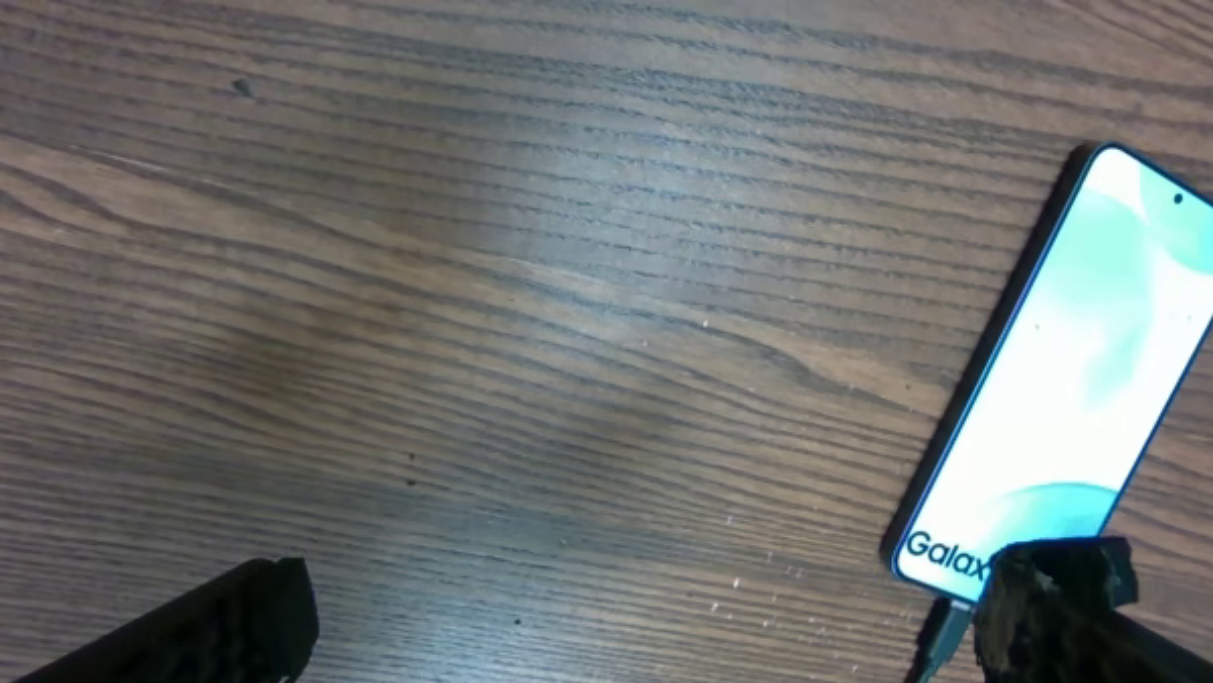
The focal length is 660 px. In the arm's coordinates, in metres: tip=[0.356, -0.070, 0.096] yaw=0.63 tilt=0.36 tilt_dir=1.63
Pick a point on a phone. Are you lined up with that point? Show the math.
Phone: at (1133, 261)
Spot straight below the gripper: (542, 424)
Offset right in the image ≈ 0.195 m
Offset up in the image ≈ 0.050 m
Image right, in the arm's axes = (cos(yaw), sin(yaw)) = (cos(0.63), sin(0.63)) = (0.808, 0.589)
Image up, in the arm's axes = (-sin(yaw), cos(yaw)) = (-0.589, 0.808)
Move = offset right × image right + offset up × image up = 0.195 × (0.808, 0.589) + 0.050 × (-0.589, 0.808) = (0.128, 0.155) m
Target = tip + move = (0.356, -0.070) + (0.128, 0.155) = (0.484, 0.085) m
Distance to move = √(0.128² + 0.155²) = 0.201 m
Lined up (within 0.02 m)? 0.201 ≥ 0.02, so no
